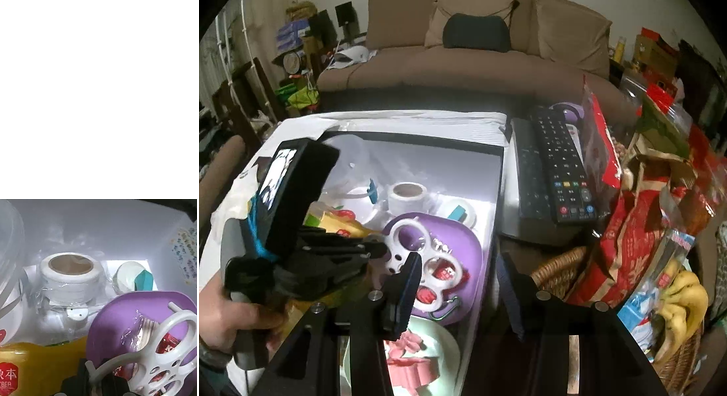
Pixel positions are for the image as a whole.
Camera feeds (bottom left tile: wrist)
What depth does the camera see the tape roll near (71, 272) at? around 154 mm
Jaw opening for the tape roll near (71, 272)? around 56 mm
